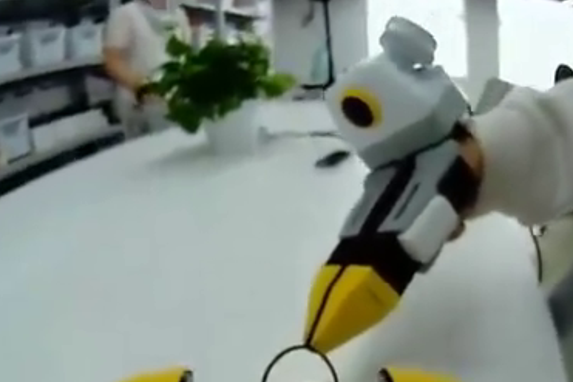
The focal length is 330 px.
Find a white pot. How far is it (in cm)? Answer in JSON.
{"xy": [233, 133], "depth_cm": 77.8}
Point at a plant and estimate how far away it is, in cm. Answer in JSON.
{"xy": [206, 82], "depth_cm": 68.8}
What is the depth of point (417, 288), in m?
0.286
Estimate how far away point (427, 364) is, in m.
0.206
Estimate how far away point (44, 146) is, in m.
1.828
